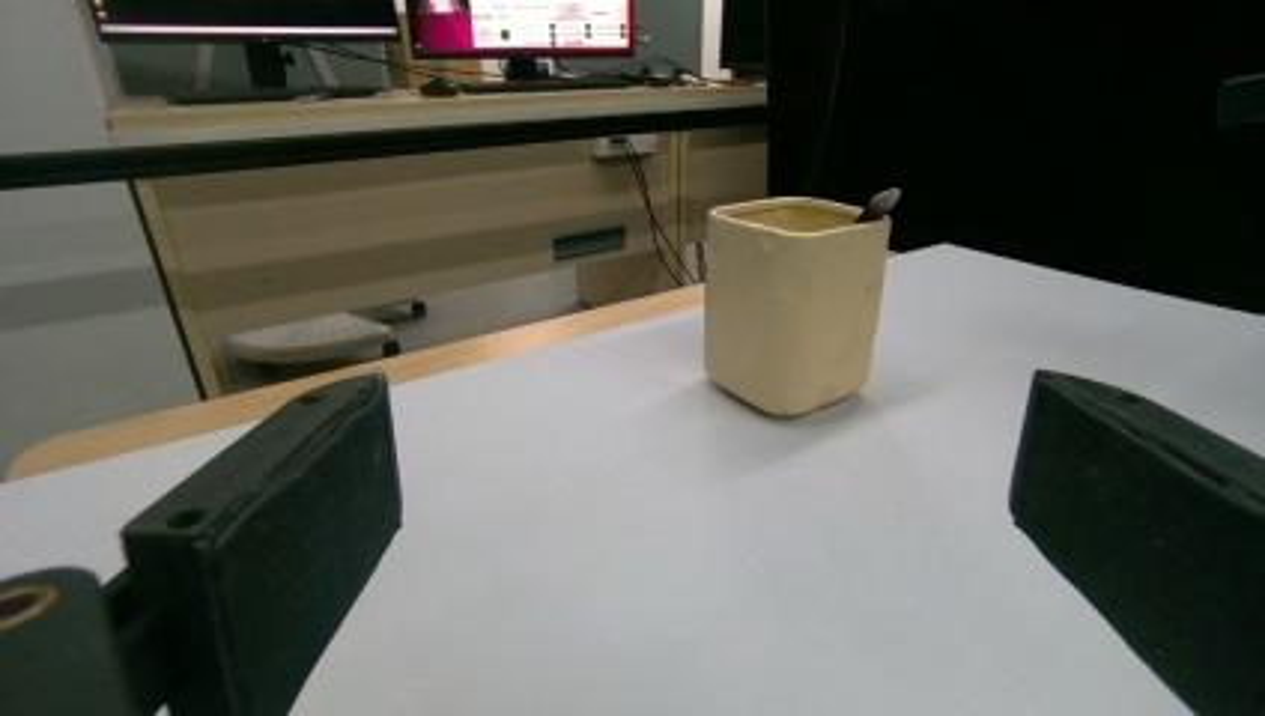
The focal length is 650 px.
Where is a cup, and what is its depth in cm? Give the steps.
Pixel: (795, 302)
Endpoints: (705, 302), (881, 302)
Span in pixels = 881 - 705 = 176 px
True span ≈ 9.8 cm
Distance from the camera = focal length · true span / span in pixels = 650 · 9.8 / 176 = 36.2 cm
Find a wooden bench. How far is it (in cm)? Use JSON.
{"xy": [449, 210], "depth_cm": 145.0}
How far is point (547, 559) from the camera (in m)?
0.27
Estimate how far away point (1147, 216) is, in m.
0.94
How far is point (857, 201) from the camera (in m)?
1.50
